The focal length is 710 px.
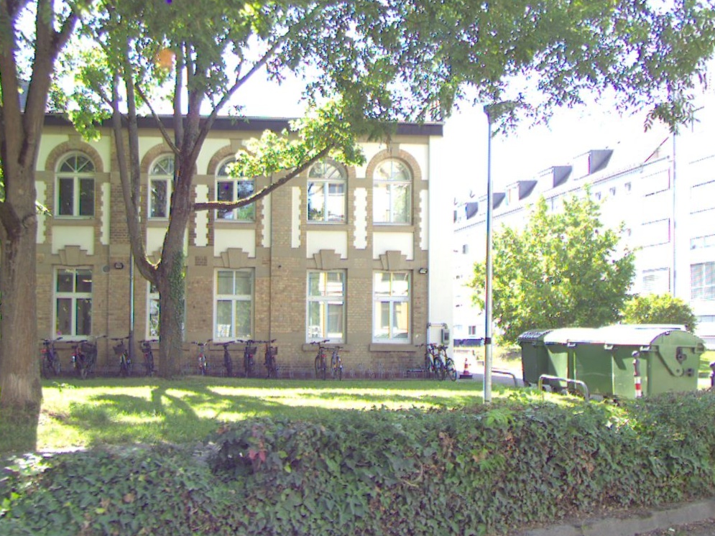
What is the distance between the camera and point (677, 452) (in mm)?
5785

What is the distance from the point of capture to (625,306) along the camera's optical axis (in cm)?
4379

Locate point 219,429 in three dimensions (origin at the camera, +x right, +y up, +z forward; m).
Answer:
(-1.64, -1.83, 8.15)

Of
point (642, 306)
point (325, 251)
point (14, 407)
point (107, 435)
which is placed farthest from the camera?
point (642, 306)

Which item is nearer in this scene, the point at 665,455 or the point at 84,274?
the point at 665,455

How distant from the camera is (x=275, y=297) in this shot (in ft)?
71.8

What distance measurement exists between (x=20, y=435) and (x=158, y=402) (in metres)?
3.41

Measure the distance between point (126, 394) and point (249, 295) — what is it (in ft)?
35.2

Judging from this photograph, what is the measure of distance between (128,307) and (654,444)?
1783 cm

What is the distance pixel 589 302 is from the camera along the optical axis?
120ft

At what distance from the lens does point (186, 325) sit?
21374 millimetres

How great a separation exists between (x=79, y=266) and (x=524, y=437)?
1946 centimetres

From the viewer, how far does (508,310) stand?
38935 millimetres

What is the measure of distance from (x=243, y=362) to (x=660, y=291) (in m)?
31.0

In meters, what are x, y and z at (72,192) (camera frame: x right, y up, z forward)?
(-8.92, 2.28, 21.38)

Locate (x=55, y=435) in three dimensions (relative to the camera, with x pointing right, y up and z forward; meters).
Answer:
(-3.07, -1.63, 6.80)

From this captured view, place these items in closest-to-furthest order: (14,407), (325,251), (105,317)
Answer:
(14,407), (105,317), (325,251)

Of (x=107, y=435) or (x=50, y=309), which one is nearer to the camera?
(x=107, y=435)

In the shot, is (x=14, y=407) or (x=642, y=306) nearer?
(x=14, y=407)

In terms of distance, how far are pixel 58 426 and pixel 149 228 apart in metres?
14.4

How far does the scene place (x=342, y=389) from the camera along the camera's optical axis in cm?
1343

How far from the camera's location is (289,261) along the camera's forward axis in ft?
72.7

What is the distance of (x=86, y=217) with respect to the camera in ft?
69.1
